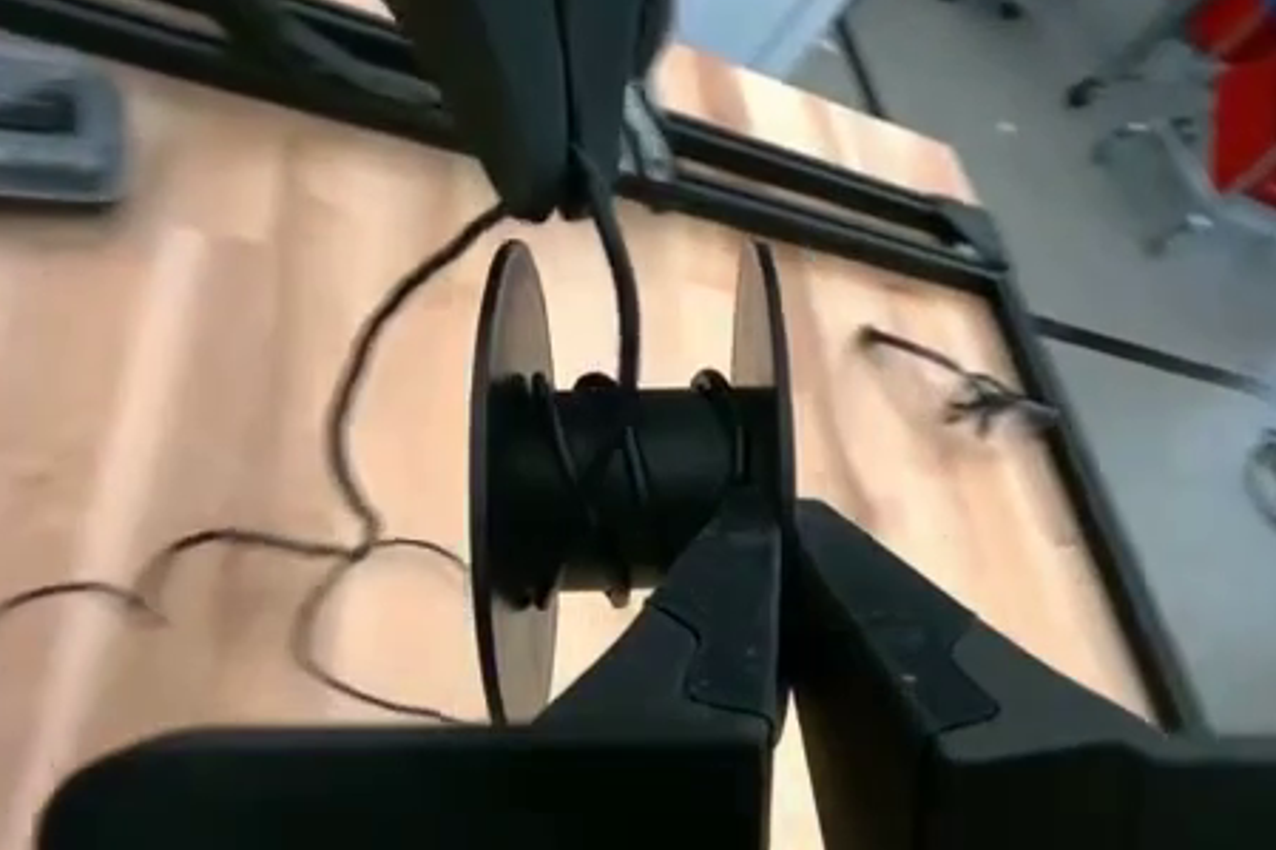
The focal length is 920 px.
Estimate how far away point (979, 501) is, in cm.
55.8
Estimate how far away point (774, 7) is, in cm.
167.4
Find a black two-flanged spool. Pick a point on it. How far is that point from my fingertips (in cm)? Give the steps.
Where the fingertips would meet: at (784, 530), depth: about 10.9 cm
Black two-flanged spool: at (612, 467), depth: about 12.1 cm
Ahead = object depth - fingertip depth = 12.1 - 10.9 = 1.2 cm
Right of the fingertips: about -2.1 cm
Down from the fingertips: about -0.6 cm
Straight-line distance = sqrt(ahead^2 + right^2 + down^2) = sqrt(1.2^2 + (-2.1)^2 + (-0.6)^2) = 2.5 cm
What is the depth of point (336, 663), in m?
0.34
